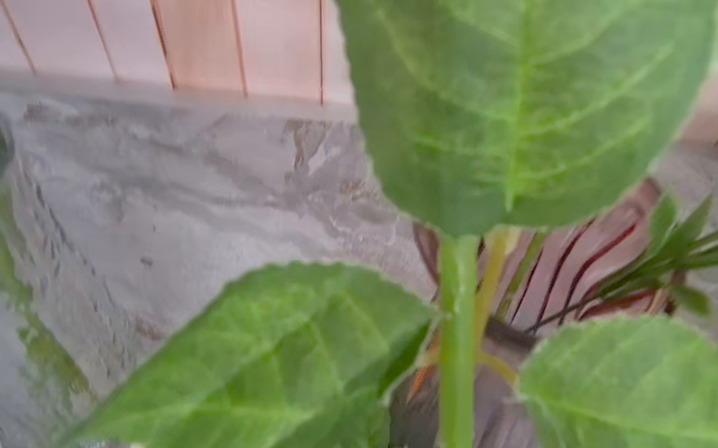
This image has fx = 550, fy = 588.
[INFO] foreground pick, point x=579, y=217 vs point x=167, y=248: Point x=579, y=217.
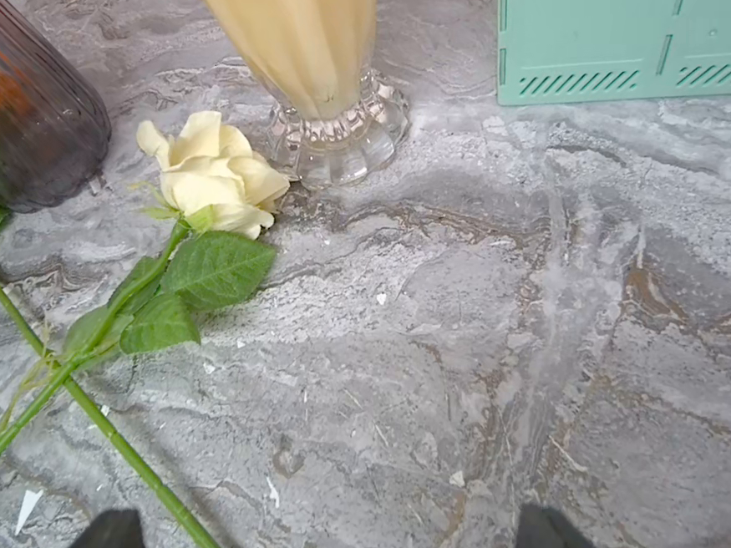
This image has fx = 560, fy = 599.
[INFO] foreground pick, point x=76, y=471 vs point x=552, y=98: Point x=76, y=471.
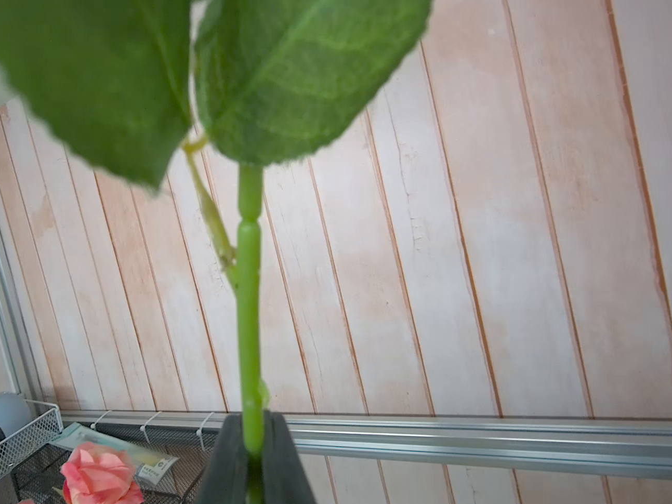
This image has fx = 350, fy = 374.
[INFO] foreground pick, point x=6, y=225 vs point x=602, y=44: Point x=602, y=44.
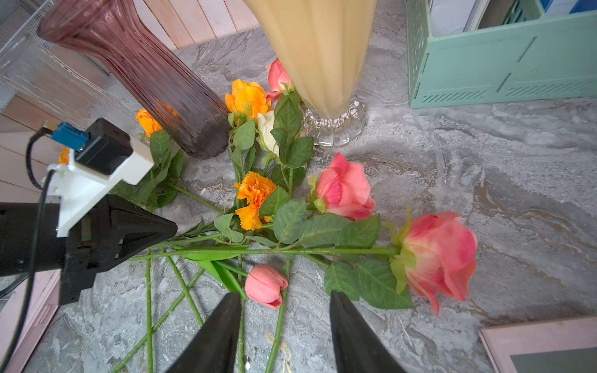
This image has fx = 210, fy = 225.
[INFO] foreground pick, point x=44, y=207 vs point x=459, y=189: Point x=44, y=207.
